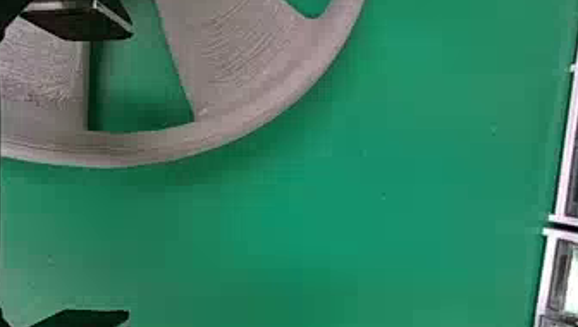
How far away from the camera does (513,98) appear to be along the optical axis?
0.344m

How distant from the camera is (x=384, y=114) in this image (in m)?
0.283

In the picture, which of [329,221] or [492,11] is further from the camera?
[492,11]

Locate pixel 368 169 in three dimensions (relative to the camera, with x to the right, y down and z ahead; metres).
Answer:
(0.061, 0.005, 0.279)

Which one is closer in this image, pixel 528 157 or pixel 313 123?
pixel 313 123

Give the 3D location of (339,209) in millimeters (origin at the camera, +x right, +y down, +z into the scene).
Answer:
(37, 33, 270)

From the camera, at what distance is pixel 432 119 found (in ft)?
0.994

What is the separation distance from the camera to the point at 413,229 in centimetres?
29.9

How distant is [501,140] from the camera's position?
1.113 ft

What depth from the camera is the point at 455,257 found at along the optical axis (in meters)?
0.320

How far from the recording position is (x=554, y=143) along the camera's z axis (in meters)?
0.372

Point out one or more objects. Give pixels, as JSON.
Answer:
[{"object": "wheel", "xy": [229, 128]}]

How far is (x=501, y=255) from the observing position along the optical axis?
0.345 m

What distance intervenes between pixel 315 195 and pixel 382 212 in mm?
61

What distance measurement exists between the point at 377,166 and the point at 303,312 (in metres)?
0.121

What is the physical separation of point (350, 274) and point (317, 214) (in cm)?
5.6

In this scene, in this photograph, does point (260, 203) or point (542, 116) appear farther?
point (542, 116)

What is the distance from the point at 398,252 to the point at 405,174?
63mm
